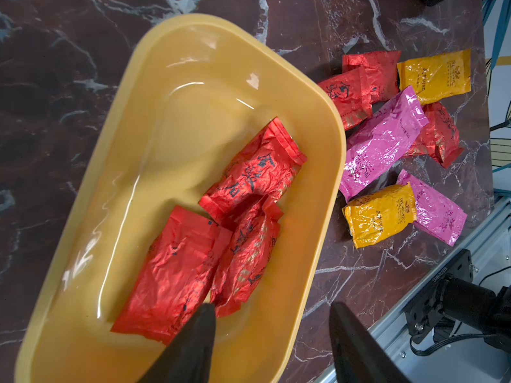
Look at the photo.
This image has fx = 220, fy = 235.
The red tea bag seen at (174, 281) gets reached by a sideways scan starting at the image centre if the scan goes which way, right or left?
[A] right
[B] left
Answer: B
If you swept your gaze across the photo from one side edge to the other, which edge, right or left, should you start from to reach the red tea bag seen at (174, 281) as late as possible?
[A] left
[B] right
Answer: B
